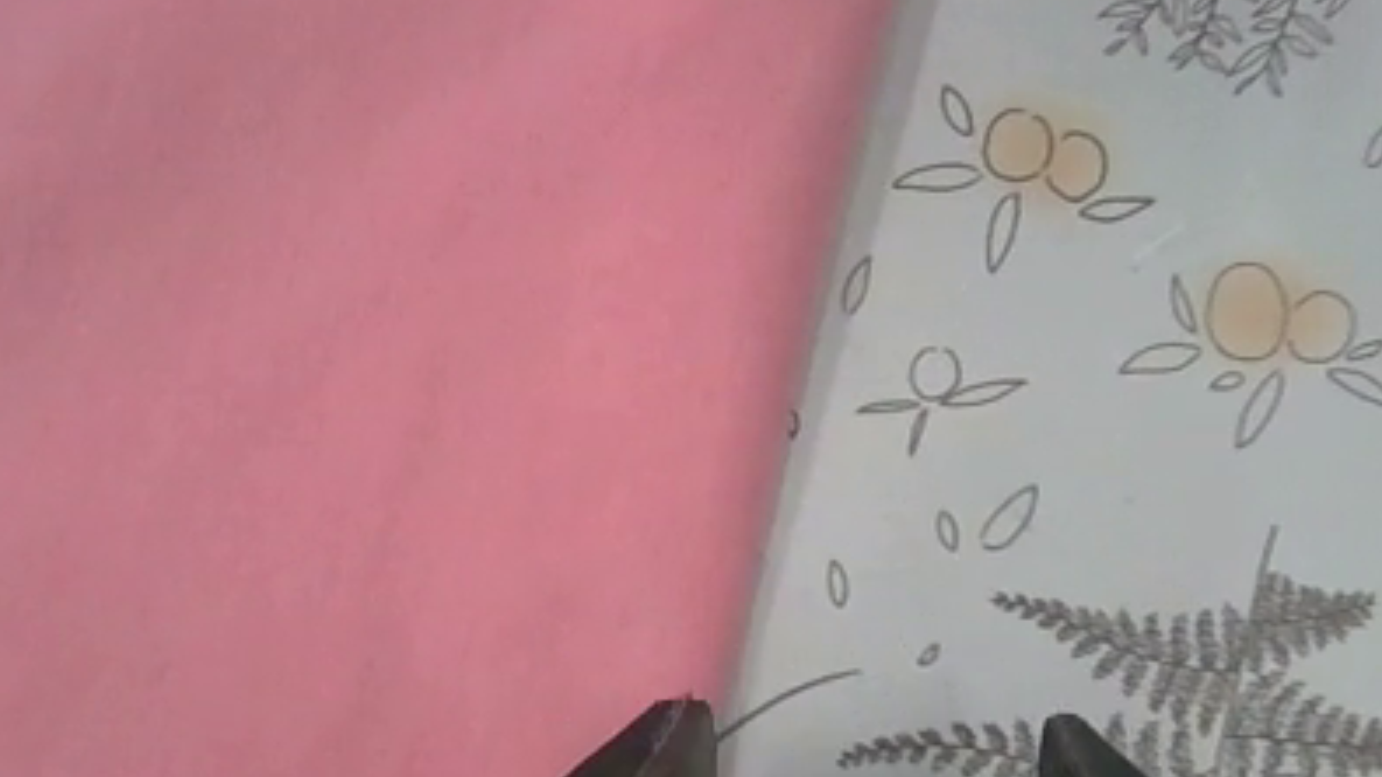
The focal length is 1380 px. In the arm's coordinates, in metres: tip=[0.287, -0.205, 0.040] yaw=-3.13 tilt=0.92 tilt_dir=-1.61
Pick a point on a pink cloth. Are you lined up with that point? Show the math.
Pink cloth: pixel (327, 120)
Spot straight below the gripper: (856, 721)
Offset right in the image ≈ -0.062 m
Offset up in the image ≈ 0.071 m
Image right, in the arm's axes = (cos(yaw), sin(yaw)) = (cos(-3.13), sin(-3.13)) = (-1.000, -0.012)
Image up, in the arm's axes = (-sin(yaw), cos(yaw)) = (0.012, -1.000)
Move = offset right * image right + offset up * image up = -0.062 * (-1.000, -0.012) + 0.071 * (0.012, -1.000) = (0.063, -0.070) m
Target = tip + move = (0.287, -0.205) + (0.063, -0.070) = (0.350, -0.275) m
Length of the move = sqrt(0.063^2 + (-0.070)^2) = 0.094 m
Lined up (within 0.02 m)? 0.094 >= 0.02, so no
